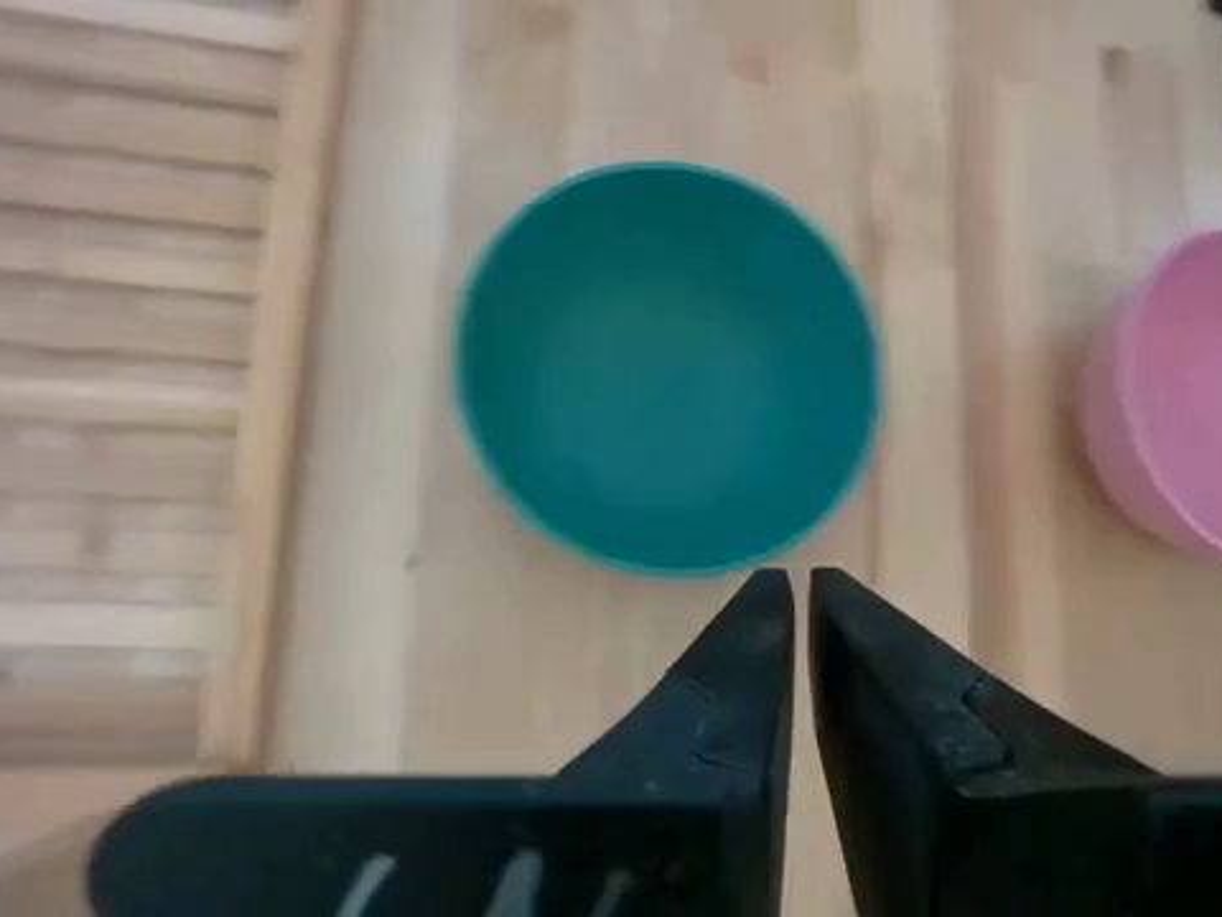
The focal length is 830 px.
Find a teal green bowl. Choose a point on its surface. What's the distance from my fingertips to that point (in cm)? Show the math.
Where the fingertips would meet: pixel (808, 610), depth ≈ 11.0 cm
Teal green bowl: pixel (665, 347), depth ≈ 34.3 cm
Forward = object depth − fingertip depth = 34.3 − 11.0 = 23.3 cm
Right of the fingertips ≈ -3.8 cm
Down from the fingertips ≈ -6.8 cm
Distance = √(forward² + right² + down²) = √(23.3² + (-3.8)² + (-6.8)²) = 24.6 cm
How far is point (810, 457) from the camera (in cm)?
31.6
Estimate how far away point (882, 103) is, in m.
0.412
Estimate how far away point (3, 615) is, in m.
0.280
